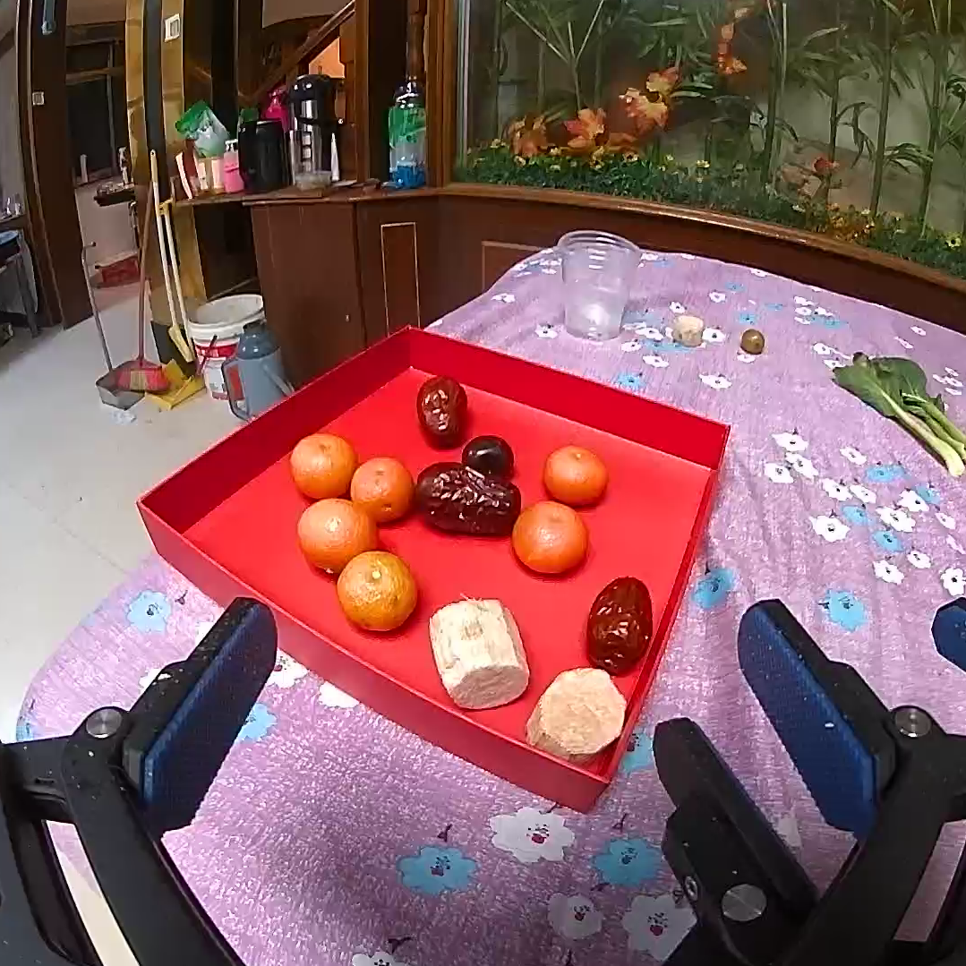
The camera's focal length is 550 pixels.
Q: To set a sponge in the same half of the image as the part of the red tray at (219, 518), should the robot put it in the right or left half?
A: left
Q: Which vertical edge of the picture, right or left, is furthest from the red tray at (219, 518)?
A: right
